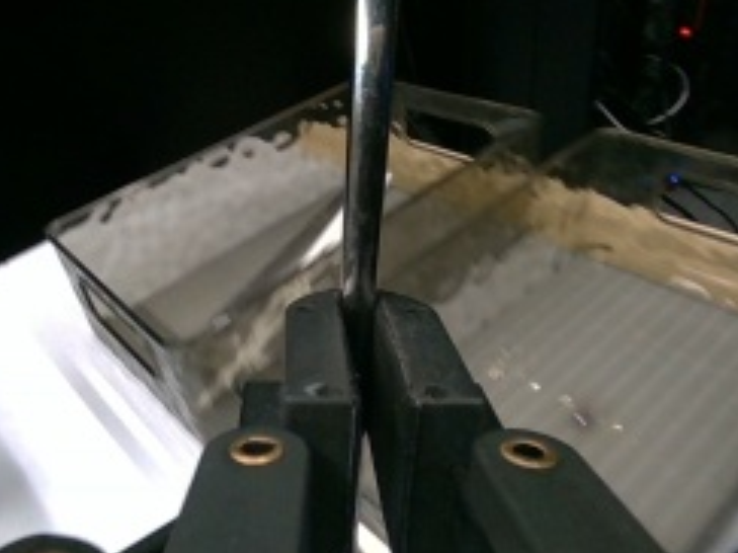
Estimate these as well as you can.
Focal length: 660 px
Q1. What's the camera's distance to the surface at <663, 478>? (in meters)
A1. 0.287

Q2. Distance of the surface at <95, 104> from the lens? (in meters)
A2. 0.966

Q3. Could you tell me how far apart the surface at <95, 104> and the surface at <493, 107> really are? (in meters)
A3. 0.749

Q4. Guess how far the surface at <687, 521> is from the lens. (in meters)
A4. 0.271

